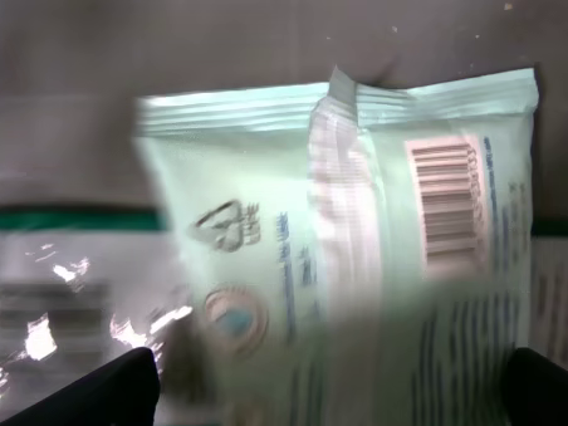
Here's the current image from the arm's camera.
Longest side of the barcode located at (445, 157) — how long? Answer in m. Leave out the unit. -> 0.032
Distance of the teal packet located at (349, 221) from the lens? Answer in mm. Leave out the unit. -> 90
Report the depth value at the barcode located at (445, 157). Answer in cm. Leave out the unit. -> 9.3
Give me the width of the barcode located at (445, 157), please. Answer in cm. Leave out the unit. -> 1.5
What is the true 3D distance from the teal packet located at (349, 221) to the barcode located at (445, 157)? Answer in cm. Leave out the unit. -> 2.7
